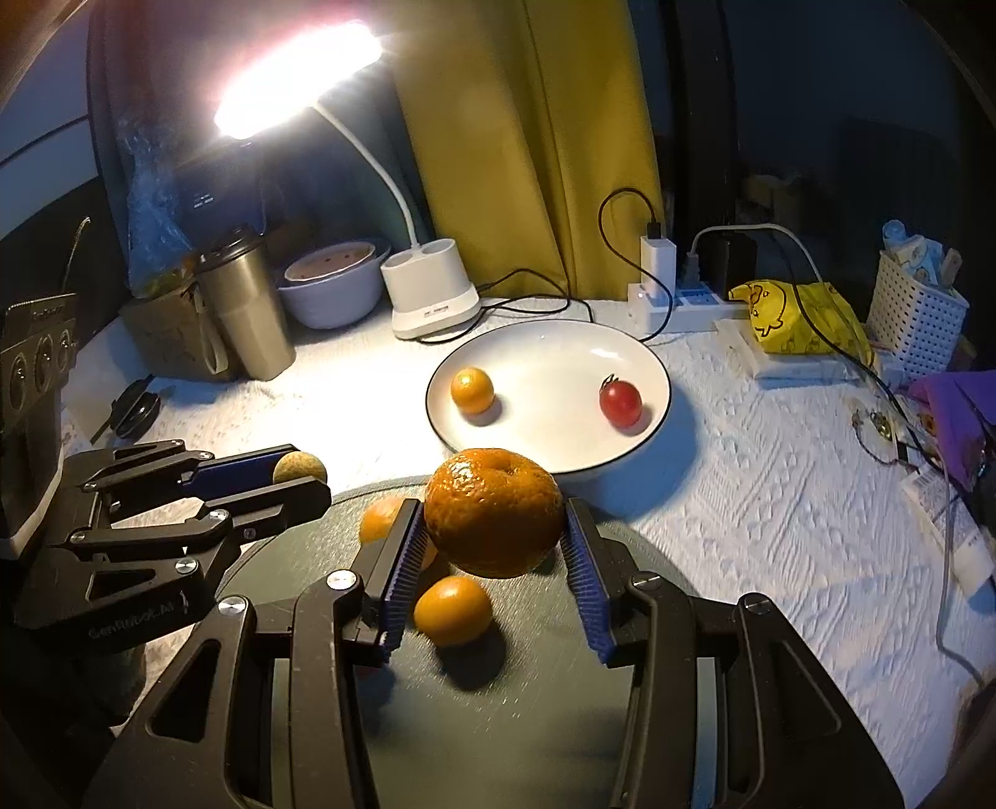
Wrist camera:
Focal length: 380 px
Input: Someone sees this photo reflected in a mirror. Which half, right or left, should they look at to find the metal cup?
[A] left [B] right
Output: [B]
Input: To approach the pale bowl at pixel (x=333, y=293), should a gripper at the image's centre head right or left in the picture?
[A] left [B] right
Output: [A]
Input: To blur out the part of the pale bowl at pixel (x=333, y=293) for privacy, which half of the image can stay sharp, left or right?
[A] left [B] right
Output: [B]
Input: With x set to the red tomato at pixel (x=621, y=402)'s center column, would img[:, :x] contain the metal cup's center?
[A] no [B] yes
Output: [B]
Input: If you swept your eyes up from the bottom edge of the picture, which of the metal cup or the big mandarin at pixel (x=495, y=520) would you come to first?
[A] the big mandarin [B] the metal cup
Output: [A]
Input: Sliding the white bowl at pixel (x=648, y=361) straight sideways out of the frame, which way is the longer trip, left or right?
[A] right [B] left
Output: [B]
